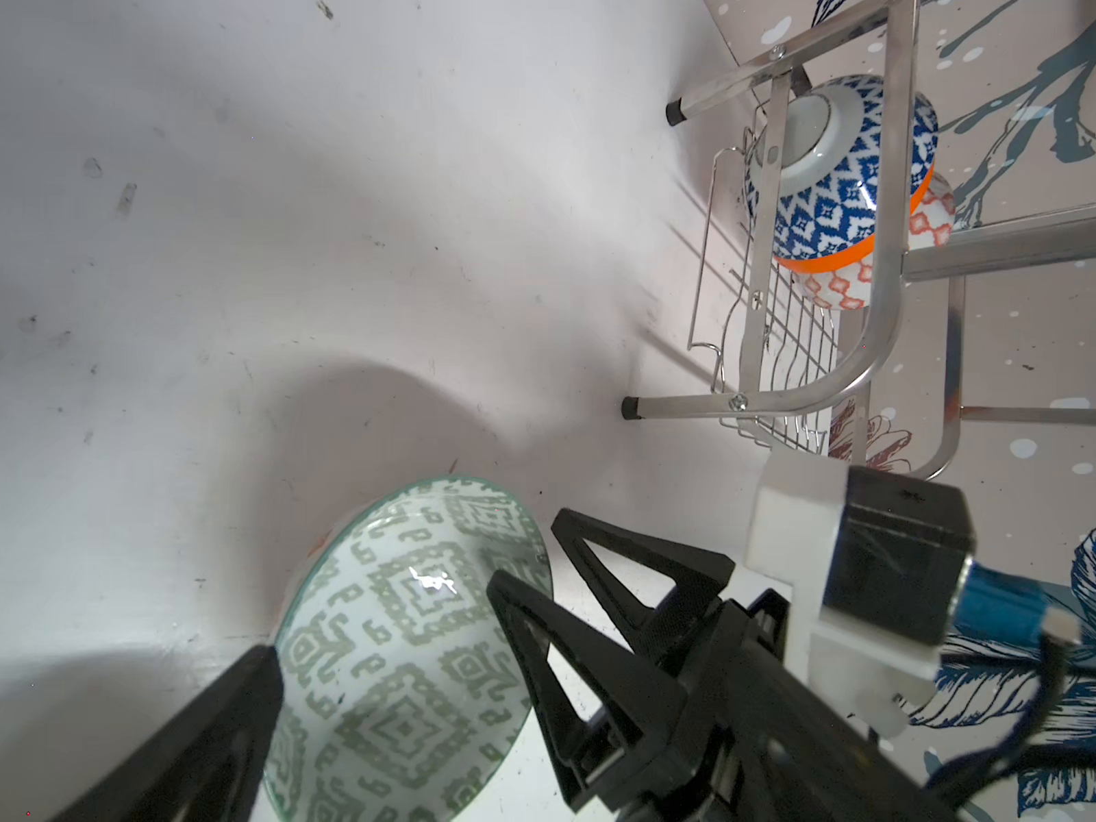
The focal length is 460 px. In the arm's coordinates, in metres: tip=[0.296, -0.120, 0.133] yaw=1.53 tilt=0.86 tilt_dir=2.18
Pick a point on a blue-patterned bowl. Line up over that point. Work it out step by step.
Blue-patterned bowl: pixel (844, 200)
Going straight down, the gripper lands at: (289, 542)
Offset right in the image ≈ 0.288 m
Offset up in the image ≈ 0.169 m
Image right, in the arm's axes = (cos(yaw), sin(yaw)) = (cos(1.53), sin(1.53)) = (0.041, 0.999)
Image up, in the arm's axes = (-sin(yaw), cos(yaw)) = (-0.999, 0.041)
Move = offset right * image right + offset up * image up = 0.288 * (0.041, 0.999) + 0.169 * (-0.999, 0.041) = (-0.157, 0.295) m
Goal = tip + move = (0.296, -0.120) + (-0.157, 0.295) = (0.139, 0.175) m
Length of the move = sqrt((-0.157)^2 + 0.295^2) = 0.334 m
Lined up already (within 0.02 m)? 0.334 >= 0.02, so no
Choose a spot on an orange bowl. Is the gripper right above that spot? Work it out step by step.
Orange bowl: pixel (844, 289)
Going straight down, the gripper lands at: (289, 542)
Offset right in the image ≈ 0.387 m
Offset up in the image ≈ 0.136 m
Image right, in the arm's axes = (cos(yaw), sin(yaw)) = (cos(1.53), sin(1.53)) = (0.041, 0.999)
Image up, in the arm's axes = (-sin(yaw), cos(yaw)) = (-0.999, 0.041)
Move = offset right * image right + offset up * image up = 0.387 * (0.041, 0.999) + 0.136 * (-0.999, 0.041) = (-0.120, 0.392) m
Goal = tip + move = (0.296, -0.120) + (-0.120, 0.392) = (0.176, 0.272) m
Length of the move = sqrt((-0.120)^2 + 0.392^2) = 0.410 m
Lined up (within 0.02 m)? 0.410 >= 0.02, so no
